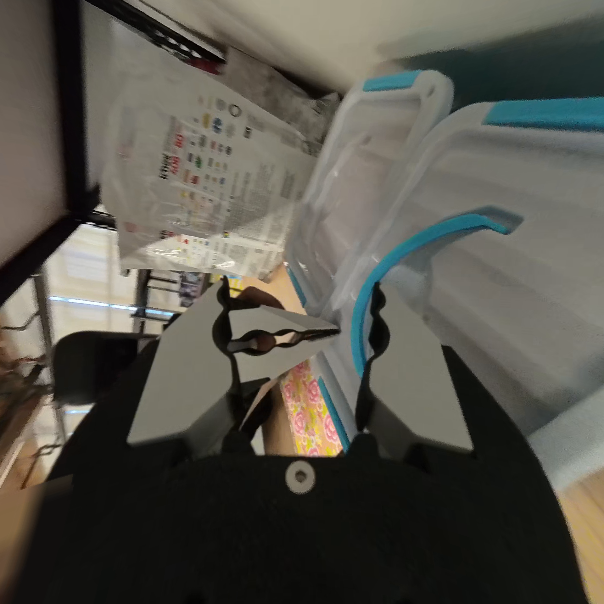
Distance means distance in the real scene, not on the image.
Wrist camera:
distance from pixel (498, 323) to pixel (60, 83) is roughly 111 cm
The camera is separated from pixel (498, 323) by 10 cm.
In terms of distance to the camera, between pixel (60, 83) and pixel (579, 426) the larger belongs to pixel (60, 83).
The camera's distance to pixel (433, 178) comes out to 14 cm.
